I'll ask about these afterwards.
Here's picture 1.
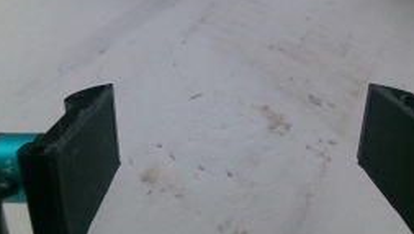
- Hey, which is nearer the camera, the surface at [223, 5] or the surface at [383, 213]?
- It looks like the surface at [383, 213] is nearer.
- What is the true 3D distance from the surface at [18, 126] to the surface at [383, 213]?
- It's about 7.4 inches.
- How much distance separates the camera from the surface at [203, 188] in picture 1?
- Roughly 6.7 inches.
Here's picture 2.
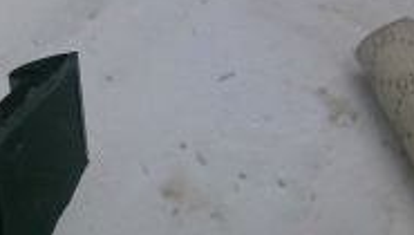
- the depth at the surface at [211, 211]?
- The camera is 6.7 inches from the surface at [211, 211].
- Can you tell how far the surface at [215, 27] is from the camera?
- I'd estimate 8.9 inches.
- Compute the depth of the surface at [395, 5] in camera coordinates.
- About 9.6 inches.
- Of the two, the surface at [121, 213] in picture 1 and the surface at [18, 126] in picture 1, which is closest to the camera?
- The closer one is the surface at [121, 213] in picture 1.
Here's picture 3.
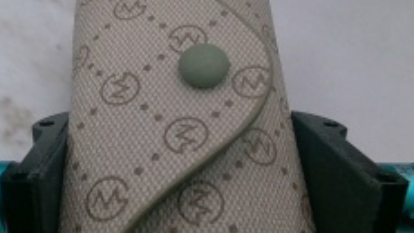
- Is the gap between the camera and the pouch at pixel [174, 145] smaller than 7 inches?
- Yes.
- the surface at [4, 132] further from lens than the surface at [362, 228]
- Yes.
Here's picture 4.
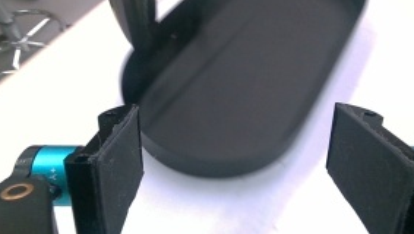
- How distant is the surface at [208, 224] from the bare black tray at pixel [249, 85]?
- About 5.1 inches.
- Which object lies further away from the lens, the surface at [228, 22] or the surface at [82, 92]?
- The surface at [228, 22].
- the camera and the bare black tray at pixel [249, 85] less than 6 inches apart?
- No.
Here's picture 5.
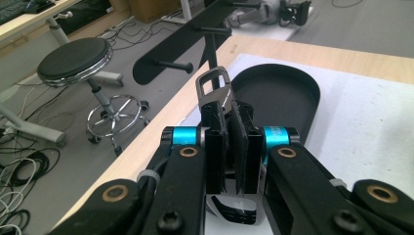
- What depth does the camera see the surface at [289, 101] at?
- Somewhere near 15.0 inches.
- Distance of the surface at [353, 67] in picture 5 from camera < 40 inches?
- Yes.
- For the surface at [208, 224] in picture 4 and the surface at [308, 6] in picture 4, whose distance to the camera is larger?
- That would be the surface at [308, 6] in picture 4.
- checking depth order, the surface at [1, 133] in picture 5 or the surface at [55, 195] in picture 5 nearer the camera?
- Should be the surface at [55, 195] in picture 5.
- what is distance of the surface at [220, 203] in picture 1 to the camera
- The camera is 6.6 inches from the surface at [220, 203] in picture 1.
